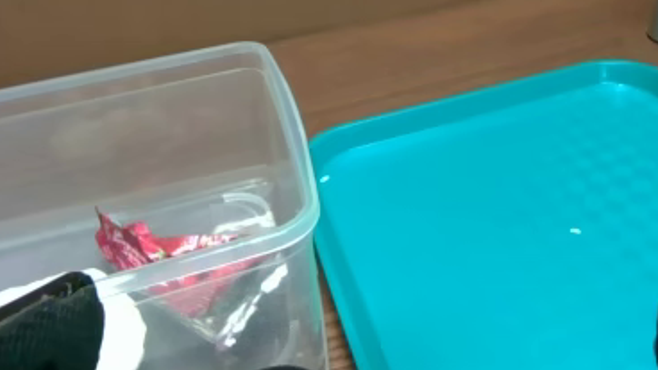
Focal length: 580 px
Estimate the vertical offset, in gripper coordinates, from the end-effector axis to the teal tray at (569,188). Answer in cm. down by 14.2
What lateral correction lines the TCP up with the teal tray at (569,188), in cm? right by 12.1
